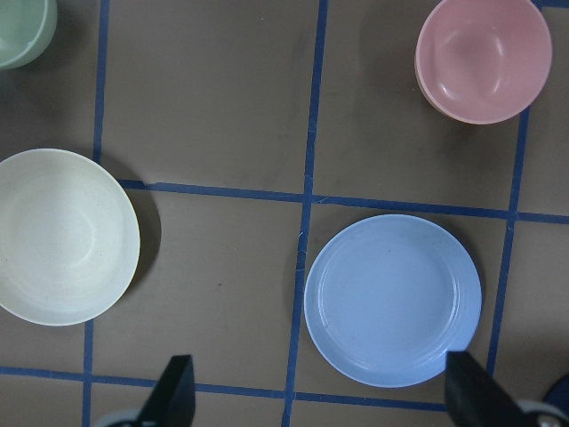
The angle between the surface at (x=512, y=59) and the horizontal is 56°.
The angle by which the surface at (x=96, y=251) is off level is 1°.
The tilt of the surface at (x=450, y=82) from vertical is 87°.
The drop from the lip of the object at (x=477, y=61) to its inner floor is 0.045m.
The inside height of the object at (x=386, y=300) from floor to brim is 0.017m.
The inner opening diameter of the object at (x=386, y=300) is 0.193m.
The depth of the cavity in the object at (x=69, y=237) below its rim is 0.019m.
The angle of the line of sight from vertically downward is 6°.
